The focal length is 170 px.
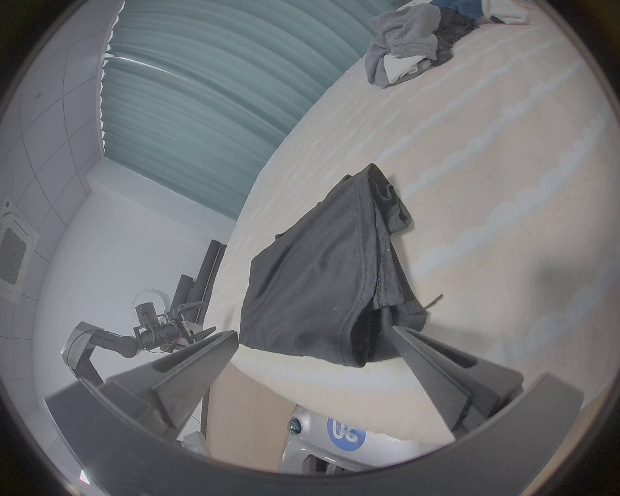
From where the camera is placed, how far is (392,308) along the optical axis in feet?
0.36

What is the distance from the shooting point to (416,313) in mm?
99

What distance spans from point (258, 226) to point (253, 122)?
1436 millimetres

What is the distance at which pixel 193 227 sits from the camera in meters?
2.13

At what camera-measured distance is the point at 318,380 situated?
5.46 inches

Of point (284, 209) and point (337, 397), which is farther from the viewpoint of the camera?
point (284, 209)

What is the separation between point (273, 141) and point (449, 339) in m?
1.91

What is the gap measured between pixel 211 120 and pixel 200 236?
1583 millimetres

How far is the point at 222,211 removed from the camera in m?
2.43

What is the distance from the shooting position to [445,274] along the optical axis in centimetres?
9.6

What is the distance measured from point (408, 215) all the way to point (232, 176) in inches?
88.25

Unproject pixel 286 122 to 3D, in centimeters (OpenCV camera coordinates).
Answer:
(-21.6, -118.6, 134.9)

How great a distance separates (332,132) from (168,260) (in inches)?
109.41

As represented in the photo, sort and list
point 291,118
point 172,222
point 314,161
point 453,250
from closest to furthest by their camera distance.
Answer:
point 453,250, point 314,161, point 291,118, point 172,222

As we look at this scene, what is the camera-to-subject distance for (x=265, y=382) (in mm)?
211

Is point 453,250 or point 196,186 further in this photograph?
point 196,186

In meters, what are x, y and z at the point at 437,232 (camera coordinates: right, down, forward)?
(0.100, -0.013, 0.111)

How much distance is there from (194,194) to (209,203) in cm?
27.1

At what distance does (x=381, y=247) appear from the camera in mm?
128

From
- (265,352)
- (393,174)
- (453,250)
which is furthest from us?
(265,352)

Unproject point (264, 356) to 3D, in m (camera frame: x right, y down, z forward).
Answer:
(-0.070, 0.167, 0.226)

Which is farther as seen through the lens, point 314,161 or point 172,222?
point 172,222

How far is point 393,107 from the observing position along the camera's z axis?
8.43 inches
